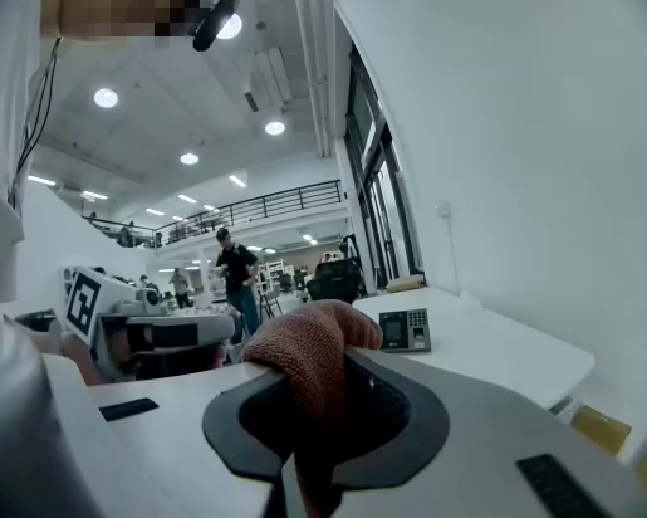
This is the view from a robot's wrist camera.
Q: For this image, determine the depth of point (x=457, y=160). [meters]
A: 0.741m
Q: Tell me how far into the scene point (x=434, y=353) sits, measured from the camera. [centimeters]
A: 46.4cm
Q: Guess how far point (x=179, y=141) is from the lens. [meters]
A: 4.196m
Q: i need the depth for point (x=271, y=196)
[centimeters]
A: 591.4cm
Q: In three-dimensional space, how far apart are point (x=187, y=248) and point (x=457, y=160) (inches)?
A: 277.1in
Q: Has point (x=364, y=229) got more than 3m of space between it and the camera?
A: yes
